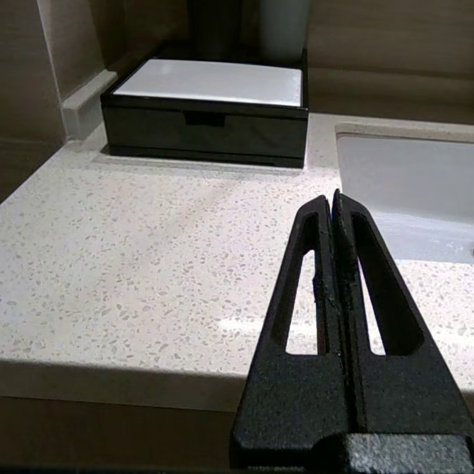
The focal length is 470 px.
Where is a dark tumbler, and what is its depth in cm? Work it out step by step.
Pixel: (218, 11)
Endpoints: (188, 16), (241, 16)
Apparent size = 241 - 188 = 53 px
True size ≈ 6.7 cm
Distance from the camera = focal length × true size / apparent size = 470 × 6.7 / 53 = 59.4 cm
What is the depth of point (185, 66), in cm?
57.1
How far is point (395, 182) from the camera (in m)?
0.672
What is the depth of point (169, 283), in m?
0.346
